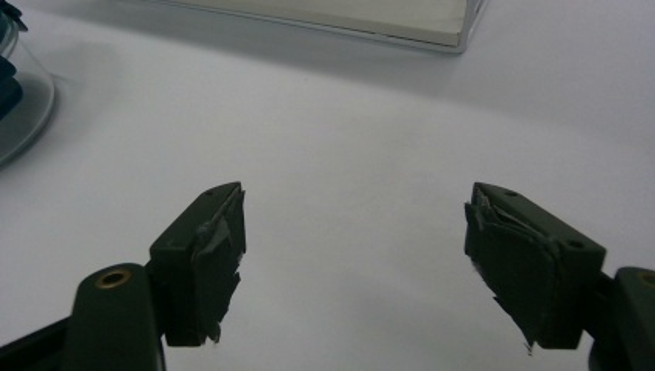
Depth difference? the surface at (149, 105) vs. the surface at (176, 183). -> ~4.4 cm
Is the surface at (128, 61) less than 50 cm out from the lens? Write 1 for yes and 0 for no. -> 1
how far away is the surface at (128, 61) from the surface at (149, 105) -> ~7.1 cm
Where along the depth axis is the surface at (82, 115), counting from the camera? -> ~26.4 cm
